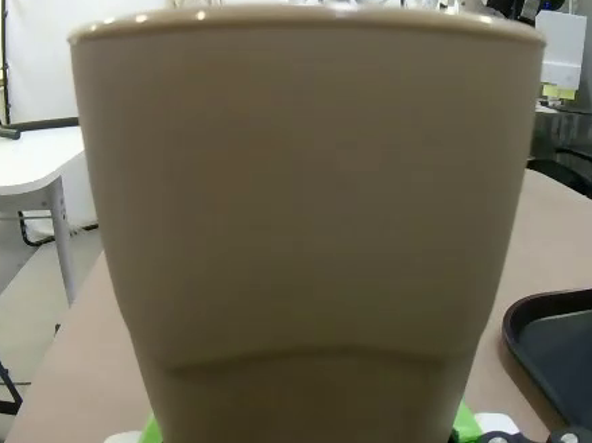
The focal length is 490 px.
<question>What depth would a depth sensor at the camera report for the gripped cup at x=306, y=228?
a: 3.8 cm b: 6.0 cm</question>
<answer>b</answer>
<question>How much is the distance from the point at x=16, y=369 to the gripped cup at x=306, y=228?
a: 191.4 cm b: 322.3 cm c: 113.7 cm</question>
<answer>a</answer>
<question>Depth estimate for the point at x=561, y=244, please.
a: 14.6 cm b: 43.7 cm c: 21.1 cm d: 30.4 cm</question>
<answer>b</answer>
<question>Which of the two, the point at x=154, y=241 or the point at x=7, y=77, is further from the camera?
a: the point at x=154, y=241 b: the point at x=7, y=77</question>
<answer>b</answer>
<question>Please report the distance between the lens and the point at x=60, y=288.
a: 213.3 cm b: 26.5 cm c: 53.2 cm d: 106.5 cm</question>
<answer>a</answer>
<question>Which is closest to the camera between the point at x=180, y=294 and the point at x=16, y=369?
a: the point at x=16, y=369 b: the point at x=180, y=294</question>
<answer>b</answer>
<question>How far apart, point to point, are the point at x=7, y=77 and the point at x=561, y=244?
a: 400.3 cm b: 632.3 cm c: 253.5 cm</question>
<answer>c</answer>
